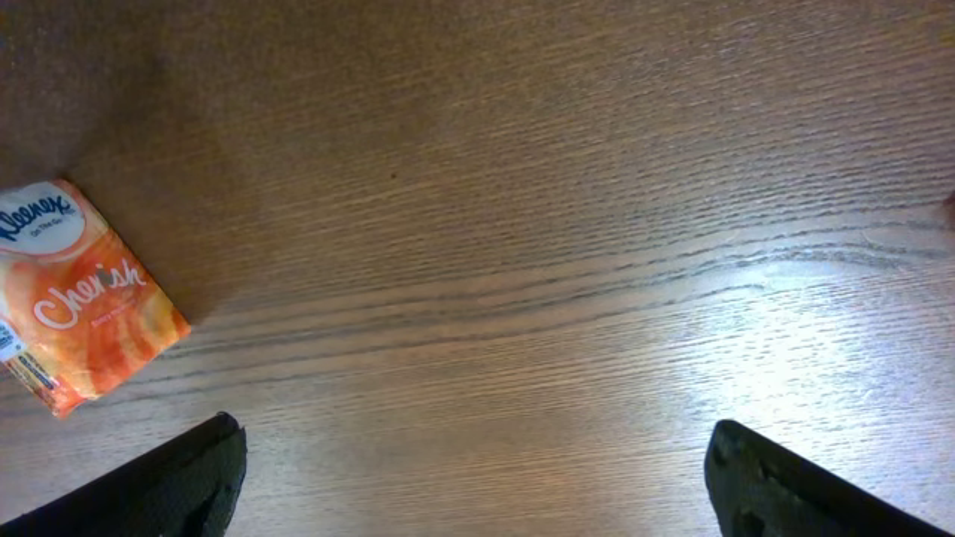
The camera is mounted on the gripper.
Q1. i need the depth for the crinkly orange-white packet at (91, 319)
(Unit: centimetres) A rough figure will do.
A1. Somewhere near 18 cm.

Q2. To get my fingers lined up with the crinkly orange-white packet at (91, 319), which way and how far do I move sideways (centimetres)? A rough figure will do.
A2. 14 cm left, roughly.

